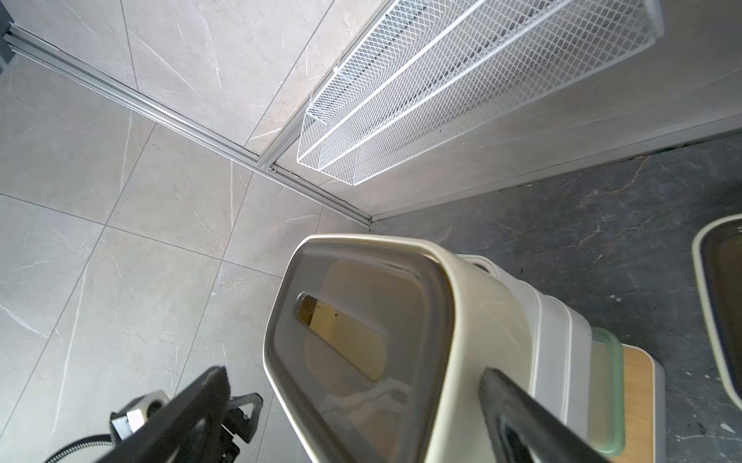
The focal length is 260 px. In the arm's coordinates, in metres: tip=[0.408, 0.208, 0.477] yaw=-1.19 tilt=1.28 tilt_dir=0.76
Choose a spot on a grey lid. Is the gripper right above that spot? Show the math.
Grey lid: pixel (385, 373)
Spot straight below the gripper: (405, 387)
Error right in the picture ≈ -0.014 m
Error up in the picture ≈ 0.007 m
Picture right, in the arm's axes = (cos(yaw), sin(yaw)) = (cos(-1.19), sin(-1.19)) = (0.372, -0.928)
Picture up, in the arm's axes = (-sin(yaw), cos(yaw)) = (0.928, 0.372)
Move = error right × picture right + error up × picture up = -0.014 × (0.372, -0.928) + 0.007 × (0.928, 0.372) = (0.001, 0.016) m
New position = tip + move = (0.408, 0.208) + (0.001, 0.016) = (0.409, 0.224) m
Length of the move = √(0.001² + 0.016²) = 0.016 m
Lined up (within 0.02 m)? 0.016 < 0.02, so yes
